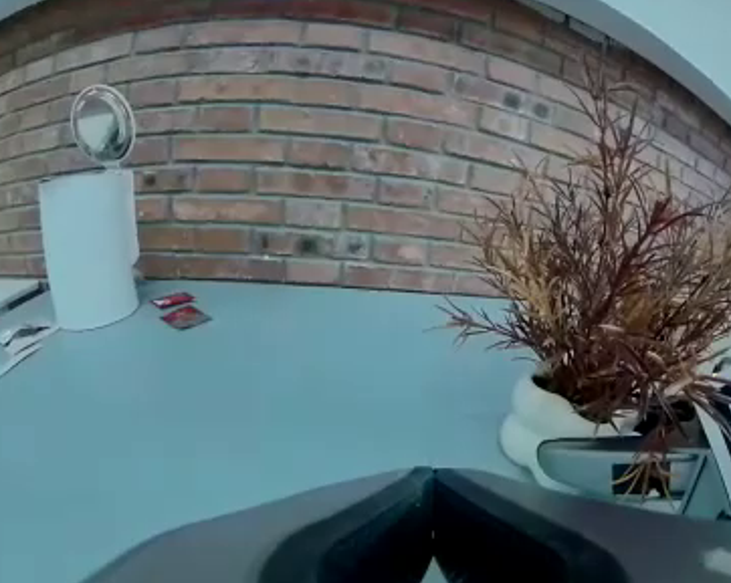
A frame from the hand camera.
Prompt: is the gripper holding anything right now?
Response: no, it doesn't seem to be holding anything.

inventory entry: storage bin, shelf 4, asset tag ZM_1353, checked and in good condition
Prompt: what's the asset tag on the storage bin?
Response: the storage bin's asset tag is ZM_1353.

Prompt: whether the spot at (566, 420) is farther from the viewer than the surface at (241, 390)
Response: no

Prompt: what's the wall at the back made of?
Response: reddish-brown bricks

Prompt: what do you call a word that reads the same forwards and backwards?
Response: it's called a palindrome, like 'level'.

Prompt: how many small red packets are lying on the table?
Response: two

